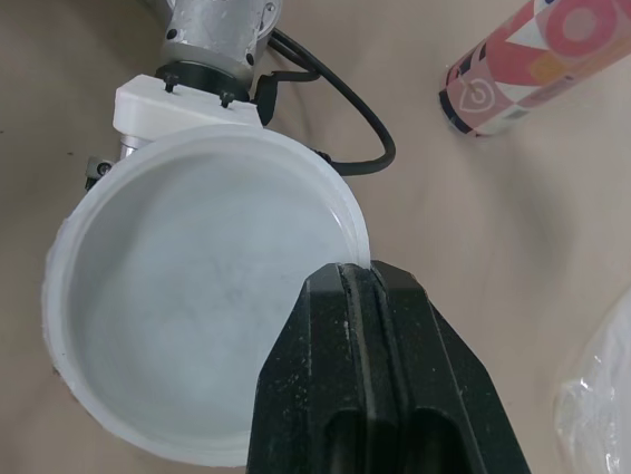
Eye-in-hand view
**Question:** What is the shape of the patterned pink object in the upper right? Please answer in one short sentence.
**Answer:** The patterned pink object is cylindrical.

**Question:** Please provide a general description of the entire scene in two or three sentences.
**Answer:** A black gripper extends from the bottom of the view over a beige surface, with its tips at the rim of a white, round, dish-like object. That object adjoins a white and silver mechanical assembly with a black cable at the top. A pink patterned cylinder is in the upper right, and a piece of clear, crinkled plastic is partly visible at the lower right edge.

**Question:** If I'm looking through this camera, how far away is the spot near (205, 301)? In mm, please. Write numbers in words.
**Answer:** one hundred six millimetres

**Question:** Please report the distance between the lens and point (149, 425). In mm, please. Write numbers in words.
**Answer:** ninety millimetres

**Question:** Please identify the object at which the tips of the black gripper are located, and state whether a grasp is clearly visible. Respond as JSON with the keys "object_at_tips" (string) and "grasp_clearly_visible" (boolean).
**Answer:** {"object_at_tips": "rim of a white, shallow, dish-like object", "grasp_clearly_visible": false}

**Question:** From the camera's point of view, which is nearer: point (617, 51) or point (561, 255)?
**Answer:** point (617, 51)

